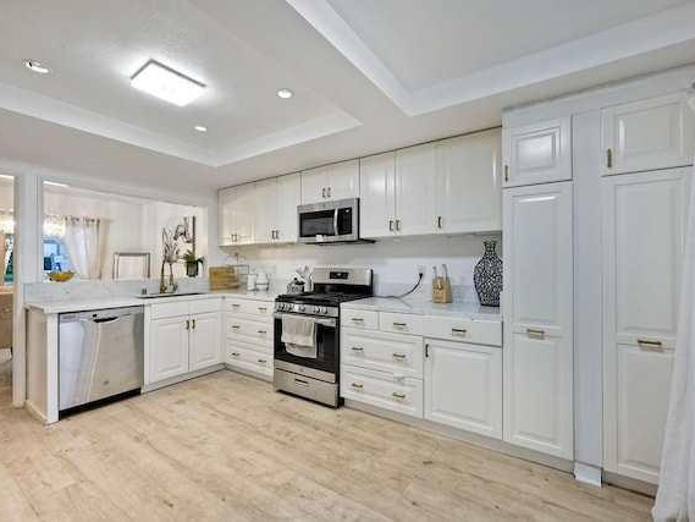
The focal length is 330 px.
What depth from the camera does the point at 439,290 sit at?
2.78 metres

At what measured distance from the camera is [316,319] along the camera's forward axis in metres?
2.90

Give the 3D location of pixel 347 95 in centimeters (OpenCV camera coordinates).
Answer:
(0, -99, 199)

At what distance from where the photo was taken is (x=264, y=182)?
153 inches

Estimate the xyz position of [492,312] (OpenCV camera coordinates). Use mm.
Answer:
(1002, 352, 2273)

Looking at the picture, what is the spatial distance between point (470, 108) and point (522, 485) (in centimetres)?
226

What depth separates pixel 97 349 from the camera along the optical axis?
288 centimetres

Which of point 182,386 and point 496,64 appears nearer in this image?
point 496,64

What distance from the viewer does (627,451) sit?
1766 mm

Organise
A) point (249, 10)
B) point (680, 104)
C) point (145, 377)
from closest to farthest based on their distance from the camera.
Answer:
point (249, 10), point (680, 104), point (145, 377)

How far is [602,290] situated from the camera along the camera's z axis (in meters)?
1.83

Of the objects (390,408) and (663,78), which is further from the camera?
(390,408)

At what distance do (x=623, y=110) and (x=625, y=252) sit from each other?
2.53 ft

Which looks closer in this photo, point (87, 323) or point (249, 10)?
point (249, 10)

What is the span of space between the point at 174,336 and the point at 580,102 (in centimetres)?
383

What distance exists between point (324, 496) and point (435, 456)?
0.78m

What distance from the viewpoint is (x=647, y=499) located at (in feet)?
5.61

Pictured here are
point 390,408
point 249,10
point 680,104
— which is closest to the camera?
point 249,10

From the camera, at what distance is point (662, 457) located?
1.49 m

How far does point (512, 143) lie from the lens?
82.3 inches

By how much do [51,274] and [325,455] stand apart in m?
3.10

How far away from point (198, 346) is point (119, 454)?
1.45m

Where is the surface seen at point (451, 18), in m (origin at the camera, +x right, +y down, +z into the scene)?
(0.50, -1.16, 1.59)
